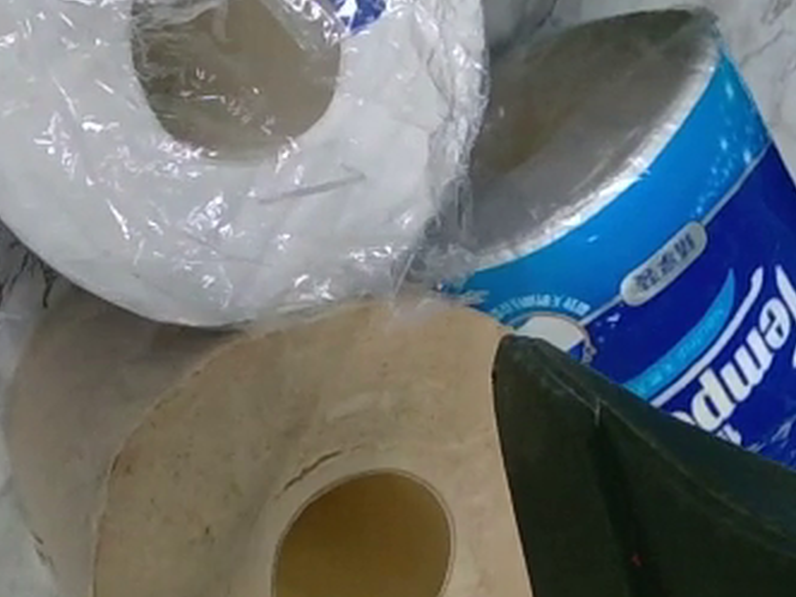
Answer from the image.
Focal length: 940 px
If we only count the gripper's forward direction, how far is the roll at (197,56) from the fingertips in meters? No need to be exact. Digits only.

0.05

